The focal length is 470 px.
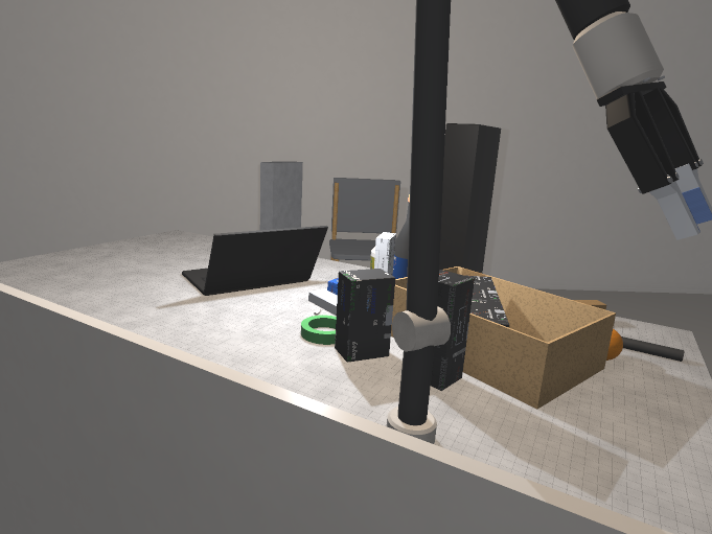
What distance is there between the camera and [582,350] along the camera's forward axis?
2.892ft

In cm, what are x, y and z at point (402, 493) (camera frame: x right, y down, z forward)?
(4.3, 21.7, 45.7)

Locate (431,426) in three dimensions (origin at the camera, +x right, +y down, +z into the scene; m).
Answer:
(0.107, 0.228, 0.681)

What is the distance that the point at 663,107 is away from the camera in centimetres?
37.0

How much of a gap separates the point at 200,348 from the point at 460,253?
6.983ft

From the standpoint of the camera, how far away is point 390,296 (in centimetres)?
92.6

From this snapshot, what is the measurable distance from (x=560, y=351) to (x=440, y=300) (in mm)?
220

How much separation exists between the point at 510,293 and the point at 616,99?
0.812 m

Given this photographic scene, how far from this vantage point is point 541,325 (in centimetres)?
106.5

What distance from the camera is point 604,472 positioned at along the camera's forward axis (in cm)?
66.8

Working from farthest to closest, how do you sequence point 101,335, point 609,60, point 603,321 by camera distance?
point 603,321 > point 101,335 > point 609,60

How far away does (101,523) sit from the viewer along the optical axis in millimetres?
754

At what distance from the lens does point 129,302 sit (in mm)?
1157

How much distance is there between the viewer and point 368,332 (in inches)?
36.56

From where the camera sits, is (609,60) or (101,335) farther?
(101,335)

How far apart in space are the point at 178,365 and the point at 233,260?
646 millimetres

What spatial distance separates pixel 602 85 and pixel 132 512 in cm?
80.5

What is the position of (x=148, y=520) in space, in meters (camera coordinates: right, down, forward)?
(-0.304, 0.373, 0.684)

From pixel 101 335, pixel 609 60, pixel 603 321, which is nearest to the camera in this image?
pixel 609 60

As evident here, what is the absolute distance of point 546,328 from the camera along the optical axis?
1.057 metres

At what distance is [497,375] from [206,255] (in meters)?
1.121

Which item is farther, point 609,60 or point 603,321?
point 603,321
